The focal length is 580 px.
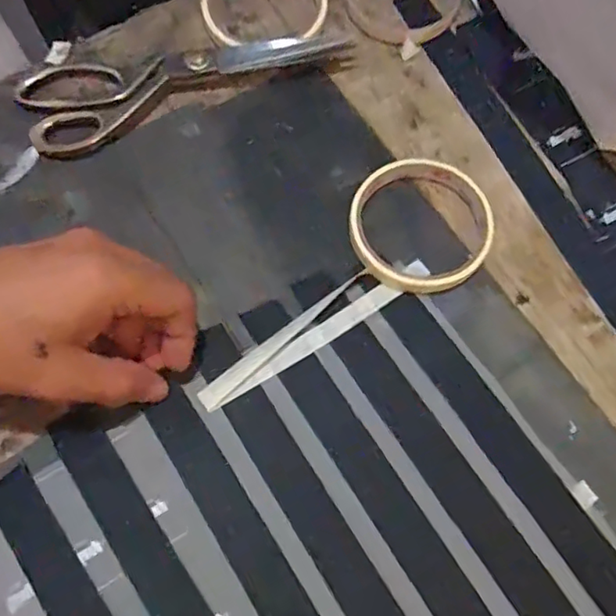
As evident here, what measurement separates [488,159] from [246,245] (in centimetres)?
17.1

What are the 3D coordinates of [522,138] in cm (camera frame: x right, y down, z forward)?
(14.4, -11.4, 39.2)

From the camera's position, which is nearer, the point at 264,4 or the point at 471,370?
the point at 471,370

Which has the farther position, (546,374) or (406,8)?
(406,8)

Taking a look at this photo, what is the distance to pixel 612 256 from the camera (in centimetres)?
36.6

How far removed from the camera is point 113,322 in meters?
0.270

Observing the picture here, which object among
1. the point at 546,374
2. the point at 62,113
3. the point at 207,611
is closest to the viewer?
the point at 207,611

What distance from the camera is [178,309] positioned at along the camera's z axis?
0.285 meters

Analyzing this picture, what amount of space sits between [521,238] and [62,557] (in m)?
0.316

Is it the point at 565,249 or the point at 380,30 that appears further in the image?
the point at 380,30

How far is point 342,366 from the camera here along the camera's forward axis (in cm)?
33.9

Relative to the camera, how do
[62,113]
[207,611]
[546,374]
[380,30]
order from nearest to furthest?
[207,611] < [546,374] < [62,113] < [380,30]

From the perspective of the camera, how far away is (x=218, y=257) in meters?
0.366

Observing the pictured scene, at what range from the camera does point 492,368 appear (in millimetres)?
341

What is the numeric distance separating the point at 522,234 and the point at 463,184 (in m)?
0.048

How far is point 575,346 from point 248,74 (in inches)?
10.76

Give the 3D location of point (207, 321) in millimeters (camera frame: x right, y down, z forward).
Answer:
(-60, 8, 342)

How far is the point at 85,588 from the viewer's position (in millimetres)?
282

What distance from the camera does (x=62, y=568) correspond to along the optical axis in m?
0.286

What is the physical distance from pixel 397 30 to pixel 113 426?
33.3cm

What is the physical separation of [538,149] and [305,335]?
0.668 ft

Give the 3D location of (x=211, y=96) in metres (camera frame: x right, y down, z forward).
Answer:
(-0.067, -0.146, 0.396)

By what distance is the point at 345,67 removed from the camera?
1.341ft
